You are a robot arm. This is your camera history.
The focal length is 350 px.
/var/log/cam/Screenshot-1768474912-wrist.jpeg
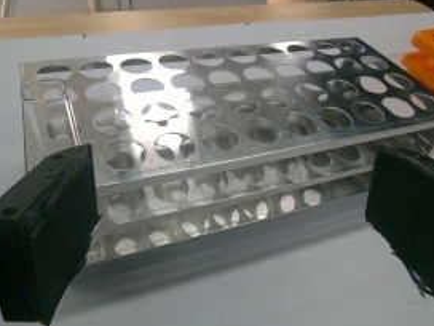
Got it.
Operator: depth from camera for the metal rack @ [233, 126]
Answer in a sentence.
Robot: The picture puts the metal rack @ [233, 126] at a depth of 0.175 metres.
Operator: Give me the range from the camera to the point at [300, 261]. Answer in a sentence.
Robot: Relative to the camera, the point at [300, 261] sits at a depth of 0.214 metres.
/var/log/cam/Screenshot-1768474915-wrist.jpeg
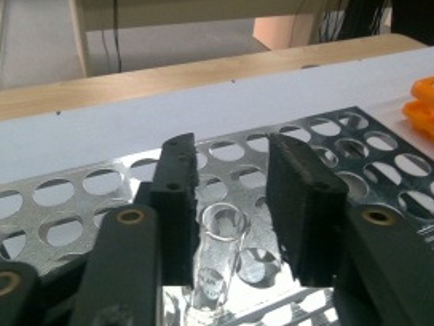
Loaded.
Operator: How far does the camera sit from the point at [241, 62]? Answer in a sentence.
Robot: Seen from the camera, the point at [241, 62] lies at a depth of 0.501 metres.
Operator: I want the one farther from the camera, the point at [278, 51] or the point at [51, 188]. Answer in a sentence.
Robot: Between the point at [278, 51] and the point at [51, 188], the object deeper in the scene is the point at [278, 51].
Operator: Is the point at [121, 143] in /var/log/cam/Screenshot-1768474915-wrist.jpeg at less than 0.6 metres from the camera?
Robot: yep
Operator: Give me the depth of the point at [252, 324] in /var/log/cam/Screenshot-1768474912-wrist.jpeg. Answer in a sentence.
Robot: The point at [252, 324] in /var/log/cam/Screenshot-1768474912-wrist.jpeg appears at a camera distance of 0.182 metres.
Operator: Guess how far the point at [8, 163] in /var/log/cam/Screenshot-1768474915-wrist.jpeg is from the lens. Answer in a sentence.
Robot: Relative to the camera, the point at [8, 163] in /var/log/cam/Screenshot-1768474915-wrist.jpeg sits at a depth of 0.277 metres.
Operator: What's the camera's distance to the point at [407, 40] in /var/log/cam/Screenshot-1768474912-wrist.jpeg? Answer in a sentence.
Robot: Along the camera's viewing axis, the point at [407, 40] in /var/log/cam/Screenshot-1768474912-wrist.jpeg is 0.467 metres out.
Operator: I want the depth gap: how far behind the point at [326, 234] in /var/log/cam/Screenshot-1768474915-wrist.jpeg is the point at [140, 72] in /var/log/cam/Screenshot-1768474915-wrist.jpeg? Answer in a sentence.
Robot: The depth gap between the point at [326, 234] in /var/log/cam/Screenshot-1768474915-wrist.jpeg and the farther point at [140, 72] in /var/log/cam/Screenshot-1768474915-wrist.jpeg is 0.373 metres.
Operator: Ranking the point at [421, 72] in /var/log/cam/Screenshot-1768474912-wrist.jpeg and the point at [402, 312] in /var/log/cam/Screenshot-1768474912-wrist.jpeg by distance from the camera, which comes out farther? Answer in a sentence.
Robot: As for the point at [421, 72] in /var/log/cam/Screenshot-1768474912-wrist.jpeg and the point at [402, 312] in /var/log/cam/Screenshot-1768474912-wrist.jpeg, the farther away is the point at [421, 72] in /var/log/cam/Screenshot-1768474912-wrist.jpeg.
